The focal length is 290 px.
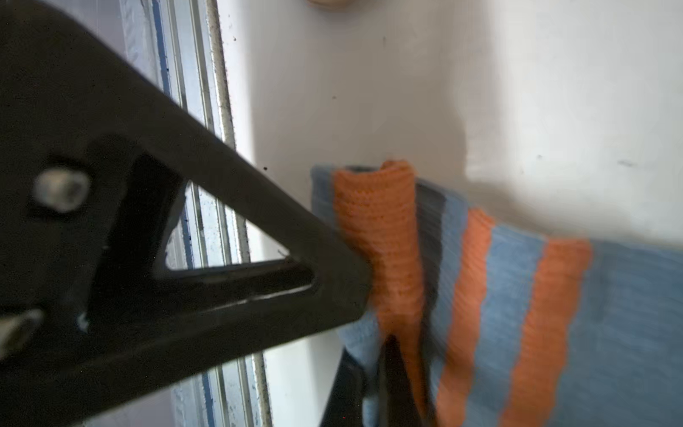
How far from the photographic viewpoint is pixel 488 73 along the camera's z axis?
0.243ft

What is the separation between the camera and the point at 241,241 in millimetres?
171

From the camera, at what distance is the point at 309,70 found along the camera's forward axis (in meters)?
0.121

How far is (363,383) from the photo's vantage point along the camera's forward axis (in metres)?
0.081

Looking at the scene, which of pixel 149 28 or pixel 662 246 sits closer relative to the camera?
pixel 662 246

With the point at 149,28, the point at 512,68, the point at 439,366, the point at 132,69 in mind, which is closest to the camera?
the point at 132,69

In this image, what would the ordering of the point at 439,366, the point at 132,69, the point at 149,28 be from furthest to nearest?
the point at 149,28
the point at 439,366
the point at 132,69

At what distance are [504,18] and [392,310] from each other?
0.081 m

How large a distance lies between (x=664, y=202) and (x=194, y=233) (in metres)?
0.226

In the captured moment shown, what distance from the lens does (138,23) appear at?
0.741ft

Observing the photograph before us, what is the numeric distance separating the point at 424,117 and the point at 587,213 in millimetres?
50

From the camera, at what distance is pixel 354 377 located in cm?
7.9

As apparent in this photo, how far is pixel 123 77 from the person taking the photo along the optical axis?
1.90 inches

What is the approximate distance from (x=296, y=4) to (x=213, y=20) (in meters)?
0.073

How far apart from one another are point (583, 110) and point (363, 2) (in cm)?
7.9

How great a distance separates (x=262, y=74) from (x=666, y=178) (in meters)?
0.152

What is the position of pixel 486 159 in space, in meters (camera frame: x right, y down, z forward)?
(0.042, -0.015, 0.078)

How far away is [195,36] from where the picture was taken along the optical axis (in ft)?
0.583

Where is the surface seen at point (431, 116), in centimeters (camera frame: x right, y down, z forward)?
(2.9, -2.9, 8.7)

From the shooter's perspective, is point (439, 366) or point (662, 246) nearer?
point (662, 246)

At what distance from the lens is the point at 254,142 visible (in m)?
0.153

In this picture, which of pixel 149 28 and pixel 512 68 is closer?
pixel 512 68

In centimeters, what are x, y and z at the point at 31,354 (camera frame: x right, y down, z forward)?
(-5.0, 2.1, 5.3)
